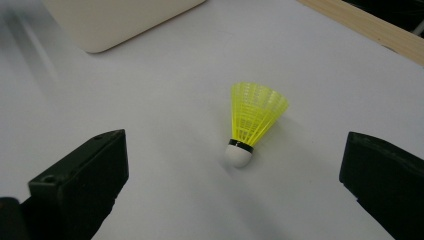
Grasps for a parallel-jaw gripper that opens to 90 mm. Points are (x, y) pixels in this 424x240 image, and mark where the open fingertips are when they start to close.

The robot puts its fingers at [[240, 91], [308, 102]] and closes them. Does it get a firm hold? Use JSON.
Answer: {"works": false, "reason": "finger_hits_object"}

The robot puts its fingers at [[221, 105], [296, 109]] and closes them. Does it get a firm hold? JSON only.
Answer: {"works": true}

